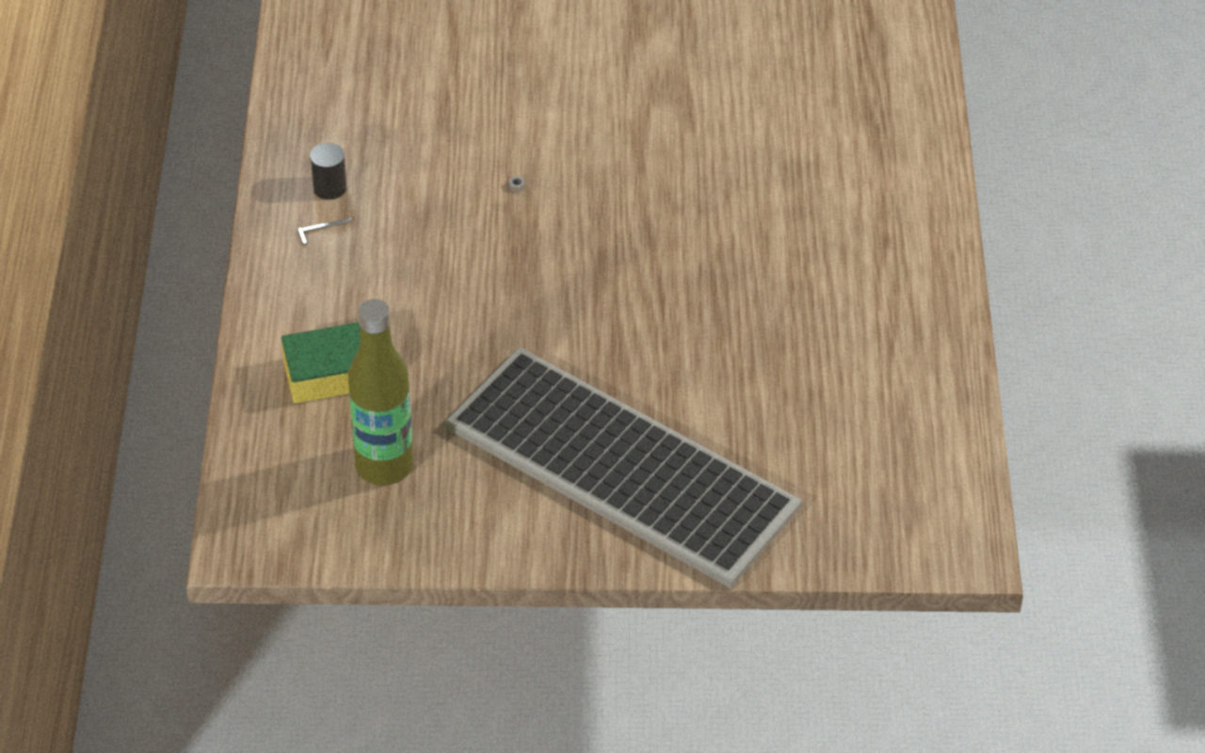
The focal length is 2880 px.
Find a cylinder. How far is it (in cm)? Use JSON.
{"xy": [329, 171], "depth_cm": 319.1}
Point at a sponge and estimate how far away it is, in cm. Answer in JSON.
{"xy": [320, 360], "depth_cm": 301.0}
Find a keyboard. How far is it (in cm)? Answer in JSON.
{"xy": [625, 466], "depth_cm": 294.8}
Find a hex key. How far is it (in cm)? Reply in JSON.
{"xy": [320, 227], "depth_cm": 319.1}
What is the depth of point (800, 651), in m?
3.640
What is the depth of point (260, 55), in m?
3.383
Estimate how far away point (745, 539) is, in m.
2.886
